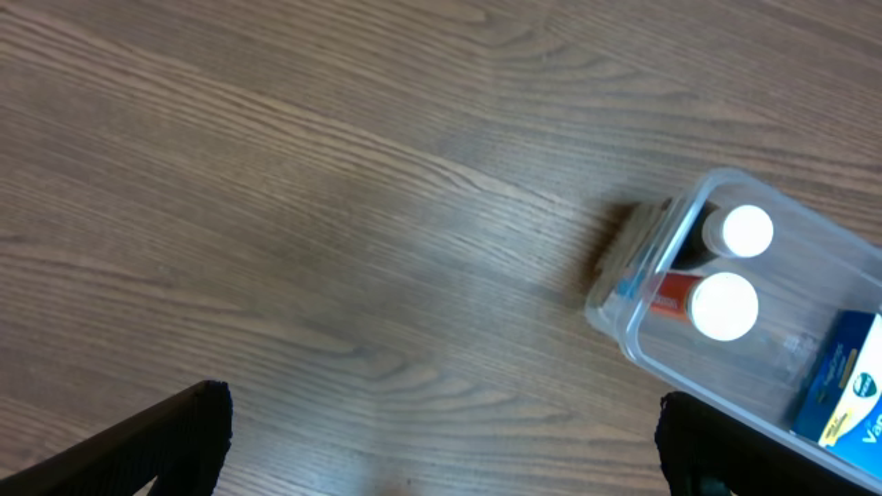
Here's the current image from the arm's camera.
1. Tell me if the white cap at (724, 302) would slide into a 1 cm opening without touching the sides.
No.
2. Which of these is closer to the viewer: the white cap at (724, 302) or the container at (813, 276)?
white cap
3. Measure the white cap at (724, 302) to the container at (813, 276), straight line. Give it in centimeters. Just the number.
22.9
